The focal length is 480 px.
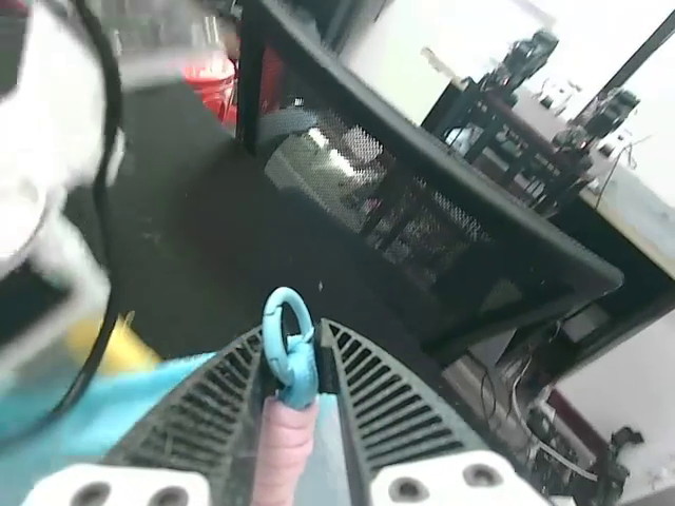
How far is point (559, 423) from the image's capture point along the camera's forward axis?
1.730 m

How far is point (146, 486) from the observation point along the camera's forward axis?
74 millimetres

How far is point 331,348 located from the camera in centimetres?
12.1

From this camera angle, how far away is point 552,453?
1.602 meters

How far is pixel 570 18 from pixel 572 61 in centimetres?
14.5

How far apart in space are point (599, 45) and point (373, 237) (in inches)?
57.78

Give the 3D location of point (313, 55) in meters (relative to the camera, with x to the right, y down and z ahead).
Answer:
(-0.018, -0.193, 0.486)

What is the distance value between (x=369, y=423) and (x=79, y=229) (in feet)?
1.328

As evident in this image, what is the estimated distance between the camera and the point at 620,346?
5.339 ft

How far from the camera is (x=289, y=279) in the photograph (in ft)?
1.644

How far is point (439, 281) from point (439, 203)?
10.8 cm

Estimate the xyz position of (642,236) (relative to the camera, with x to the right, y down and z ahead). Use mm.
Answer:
(834, -25, 1288)

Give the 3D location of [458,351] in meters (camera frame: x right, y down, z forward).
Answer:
(0.160, 0.133, 0.604)

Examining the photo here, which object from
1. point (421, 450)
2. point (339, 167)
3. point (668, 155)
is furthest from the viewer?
point (668, 155)

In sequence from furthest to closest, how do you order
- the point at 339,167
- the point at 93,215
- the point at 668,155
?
1. the point at 668,155
2. the point at 339,167
3. the point at 93,215

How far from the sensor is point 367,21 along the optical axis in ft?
7.156

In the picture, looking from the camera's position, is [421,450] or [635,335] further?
[635,335]

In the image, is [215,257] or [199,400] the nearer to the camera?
[199,400]

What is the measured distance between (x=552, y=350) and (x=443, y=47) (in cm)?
127.2

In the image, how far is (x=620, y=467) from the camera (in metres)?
1.536

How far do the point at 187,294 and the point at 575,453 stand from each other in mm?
1712

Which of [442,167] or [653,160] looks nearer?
[442,167]

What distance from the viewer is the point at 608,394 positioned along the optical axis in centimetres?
170.5
